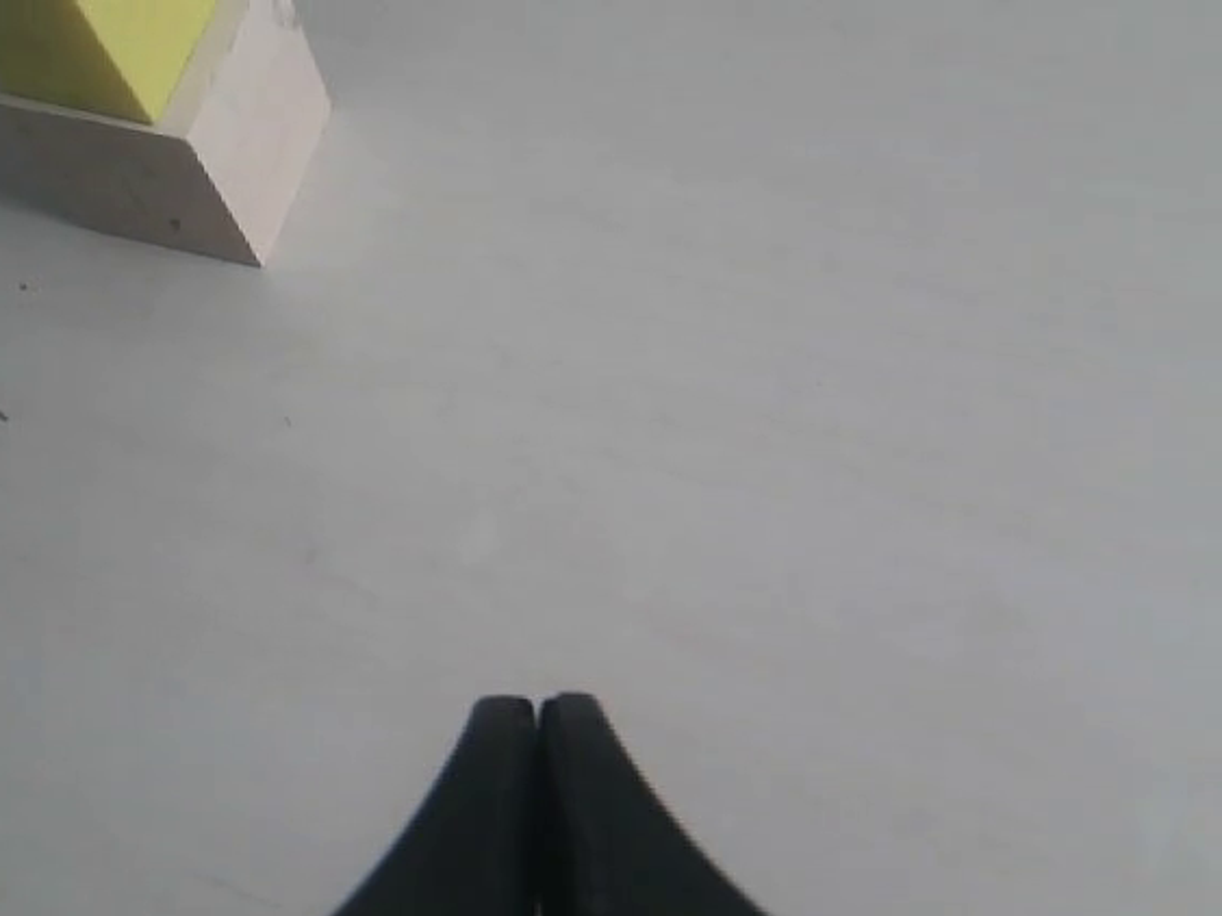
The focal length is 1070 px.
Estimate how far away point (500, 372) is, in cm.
40.2
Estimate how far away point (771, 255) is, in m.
0.410
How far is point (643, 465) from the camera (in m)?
0.384
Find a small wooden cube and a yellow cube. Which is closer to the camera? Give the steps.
Small wooden cube: at (202, 183), depth: about 37.8 cm
Yellow cube: at (90, 55), depth: about 33.1 cm
Comparison: 33.1 < 37.8
Answer: yellow cube
